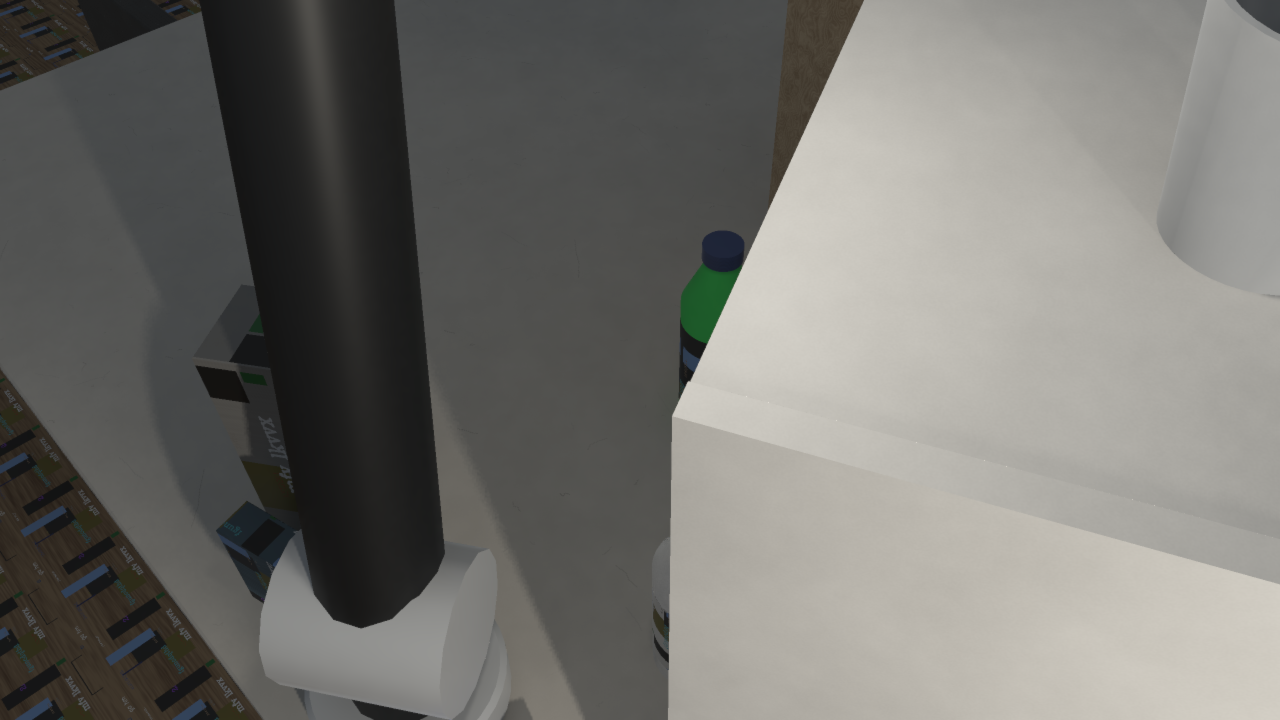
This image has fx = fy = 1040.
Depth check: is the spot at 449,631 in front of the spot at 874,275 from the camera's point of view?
no
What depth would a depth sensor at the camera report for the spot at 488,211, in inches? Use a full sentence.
The spot at 488,211 appears at a camera distance of 41.2 in.
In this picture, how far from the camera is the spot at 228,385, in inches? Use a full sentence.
The distance from the camera to the spot at 228,385 is 25.3 in.
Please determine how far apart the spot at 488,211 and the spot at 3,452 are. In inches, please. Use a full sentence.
The 3D distance between the spot at 488,211 and the spot at 3,452 comes to 59.4 in.
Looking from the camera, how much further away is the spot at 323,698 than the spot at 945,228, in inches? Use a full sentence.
How much farther the spot at 323,698 is than the spot at 945,228 from the camera: 12.8 in.
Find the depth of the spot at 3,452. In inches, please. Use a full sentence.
The spot at 3,452 lies at roughly 80.1 in from the camera.
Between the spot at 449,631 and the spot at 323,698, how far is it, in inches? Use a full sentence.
The distance of the spot at 323,698 from the spot at 449,631 is about 5.7 in.
